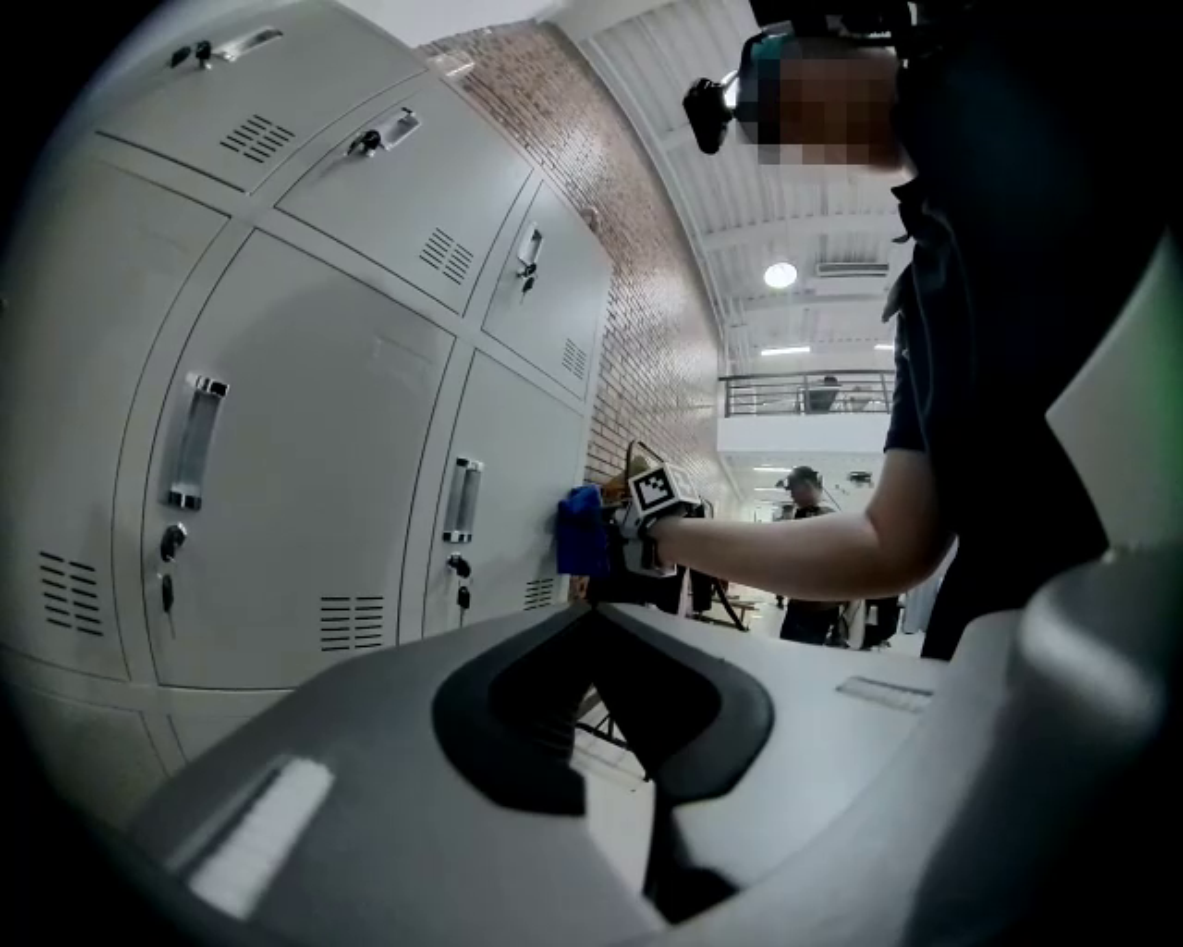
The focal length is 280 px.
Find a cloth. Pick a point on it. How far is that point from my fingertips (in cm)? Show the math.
Where the fingertips would meet: pixel (611, 598), depth ≈ 11.0 cm
Cloth: pixel (579, 528), depth ≈ 48.2 cm
Ahead = object depth - fingertip depth = 48.2 - 11.0 = 37.2 cm
Right of the fingertips ≈ -3.0 cm
Down from the fingertips ≈ 4.7 cm
Distance = √(ahead² + right² + down²) = √(37.2² + (-3.0)² + 4.7²) = 37.6 cm
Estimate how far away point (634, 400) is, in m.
1.846
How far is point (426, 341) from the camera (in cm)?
28.1
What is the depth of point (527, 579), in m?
0.428
